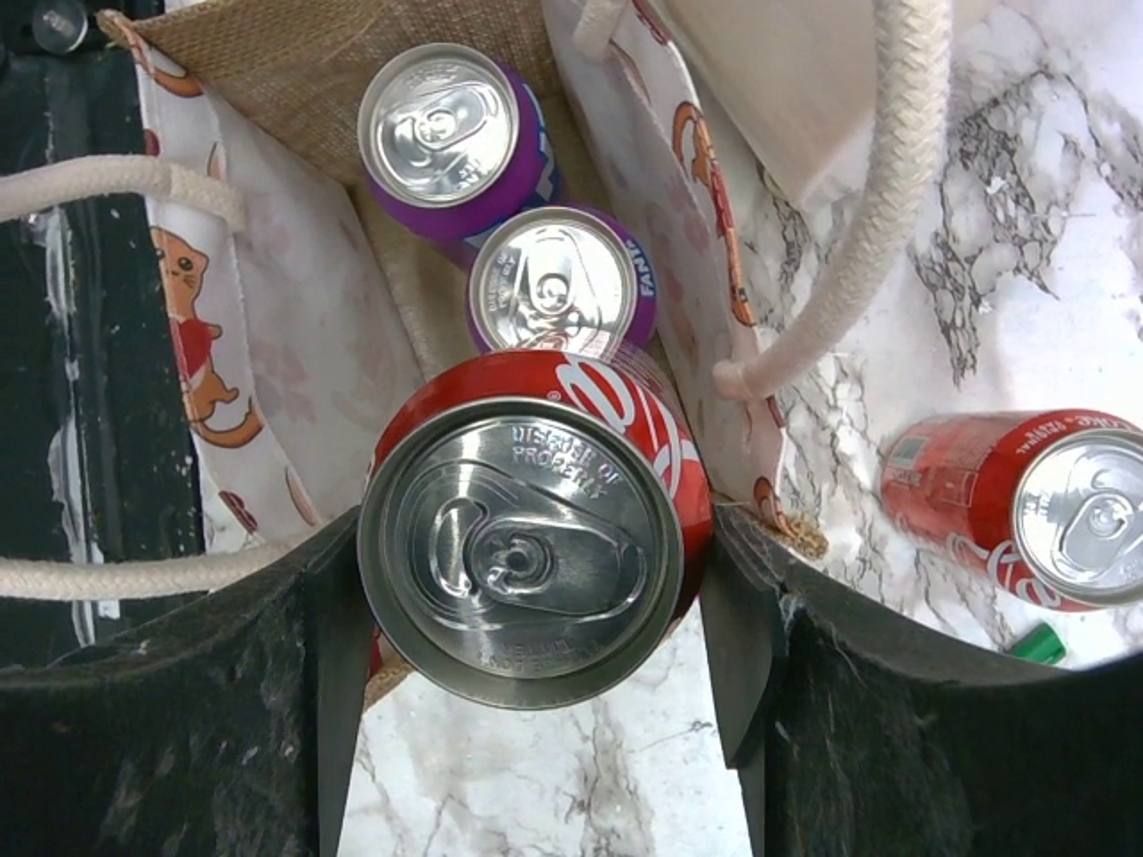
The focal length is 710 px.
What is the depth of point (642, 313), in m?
0.230
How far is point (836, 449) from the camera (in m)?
0.327
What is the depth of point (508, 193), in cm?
23.4
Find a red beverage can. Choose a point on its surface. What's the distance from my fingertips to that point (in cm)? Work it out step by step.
Where the fingertips would meet: pixel (542, 518), depth ≈ 14.9 cm
Red beverage can: pixel (538, 522), depth ≈ 11.5 cm
Forward = object depth - fingertip depth = 11.5 - 14.9 = -3.4 cm
Right of the fingertips ≈ 0.1 cm
Down from the fingertips ≈ -0.3 cm
Distance = √(forward² + right² + down²) = √((-3.4)² + 0.1² + (-0.3)²) = 3.4 cm
